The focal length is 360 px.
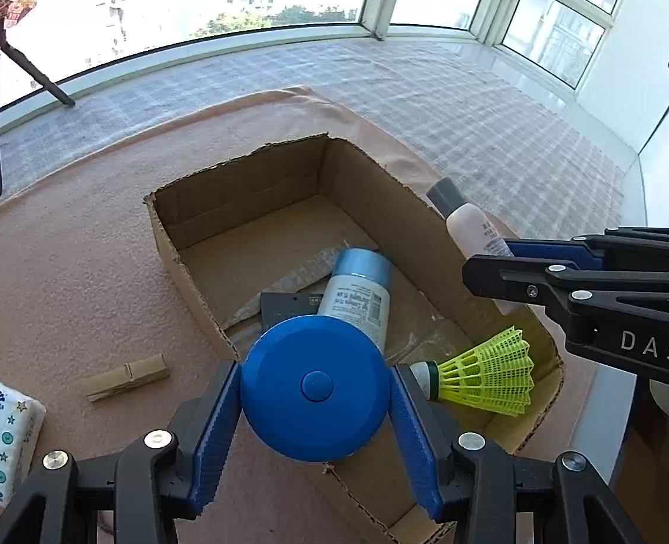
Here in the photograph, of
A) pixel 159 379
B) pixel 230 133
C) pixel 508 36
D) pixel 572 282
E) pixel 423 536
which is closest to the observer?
pixel 572 282

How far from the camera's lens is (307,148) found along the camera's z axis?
287mm

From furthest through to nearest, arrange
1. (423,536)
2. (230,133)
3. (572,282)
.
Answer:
(230,133) > (423,536) > (572,282)

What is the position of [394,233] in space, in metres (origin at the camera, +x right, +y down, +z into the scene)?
(0.049, -0.031, 0.290)

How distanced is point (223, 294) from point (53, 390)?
0.142 meters

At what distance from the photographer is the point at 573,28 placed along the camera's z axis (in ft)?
3.051

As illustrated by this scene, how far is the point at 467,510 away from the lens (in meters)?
0.061

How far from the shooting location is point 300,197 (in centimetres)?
31.8

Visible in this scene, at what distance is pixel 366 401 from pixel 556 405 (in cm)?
24.3

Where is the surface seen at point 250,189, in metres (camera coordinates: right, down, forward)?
(-0.065, -0.065, 0.275)

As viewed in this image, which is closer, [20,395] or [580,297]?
[580,297]

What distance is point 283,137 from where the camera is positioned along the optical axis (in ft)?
1.279

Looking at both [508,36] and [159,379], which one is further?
[508,36]

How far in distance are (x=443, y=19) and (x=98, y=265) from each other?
1.263m

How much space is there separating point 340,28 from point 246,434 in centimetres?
84.1

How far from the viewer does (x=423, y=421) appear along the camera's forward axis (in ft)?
0.291

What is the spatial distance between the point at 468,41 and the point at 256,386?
1433 mm

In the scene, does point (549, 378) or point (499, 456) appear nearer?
point (499, 456)

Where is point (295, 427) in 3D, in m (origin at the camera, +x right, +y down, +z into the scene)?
(-0.012, 0.048, 0.105)

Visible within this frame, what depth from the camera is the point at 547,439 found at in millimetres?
233

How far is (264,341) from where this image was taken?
0.115 m

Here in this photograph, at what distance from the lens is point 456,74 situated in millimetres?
726

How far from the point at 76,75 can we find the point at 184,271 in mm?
473
